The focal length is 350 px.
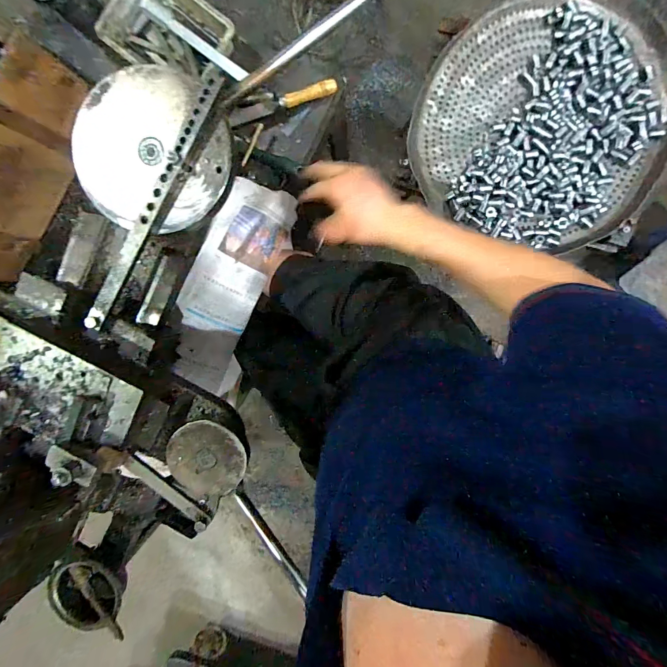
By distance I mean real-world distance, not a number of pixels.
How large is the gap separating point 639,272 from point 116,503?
163.9cm

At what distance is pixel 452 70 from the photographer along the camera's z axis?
54.6cm

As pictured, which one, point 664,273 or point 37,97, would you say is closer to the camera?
point 37,97

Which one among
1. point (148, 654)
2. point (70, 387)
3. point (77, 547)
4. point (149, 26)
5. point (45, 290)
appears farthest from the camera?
point (148, 654)

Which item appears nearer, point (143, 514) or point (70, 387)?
point (70, 387)

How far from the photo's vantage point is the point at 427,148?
574mm

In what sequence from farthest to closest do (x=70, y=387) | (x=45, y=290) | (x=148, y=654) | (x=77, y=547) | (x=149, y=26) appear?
1. (x=148, y=654)
2. (x=77, y=547)
3. (x=149, y=26)
4. (x=45, y=290)
5. (x=70, y=387)

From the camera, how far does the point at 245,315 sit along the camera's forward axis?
596 millimetres

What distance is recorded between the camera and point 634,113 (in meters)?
0.528

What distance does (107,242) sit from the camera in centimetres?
48.2

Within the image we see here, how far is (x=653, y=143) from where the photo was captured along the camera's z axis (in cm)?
54.0

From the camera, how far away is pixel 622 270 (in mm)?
1063

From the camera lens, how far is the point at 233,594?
1555 millimetres

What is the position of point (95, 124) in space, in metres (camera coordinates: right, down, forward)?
(-0.286, -0.251, 0.417)

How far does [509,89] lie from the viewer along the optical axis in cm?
55.2

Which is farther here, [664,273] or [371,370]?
[664,273]

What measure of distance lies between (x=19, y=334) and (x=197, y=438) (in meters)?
0.231

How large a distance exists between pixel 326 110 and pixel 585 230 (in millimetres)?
456

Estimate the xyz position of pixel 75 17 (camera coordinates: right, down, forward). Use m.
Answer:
(-0.375, -0.459, 0.504)

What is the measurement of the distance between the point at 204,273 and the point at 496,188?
0.484 m

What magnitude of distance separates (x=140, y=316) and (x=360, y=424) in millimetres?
351

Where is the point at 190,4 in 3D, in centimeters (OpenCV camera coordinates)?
(-20.2, -46.5, 49.1)

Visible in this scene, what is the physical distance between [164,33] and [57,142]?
0.731 ft
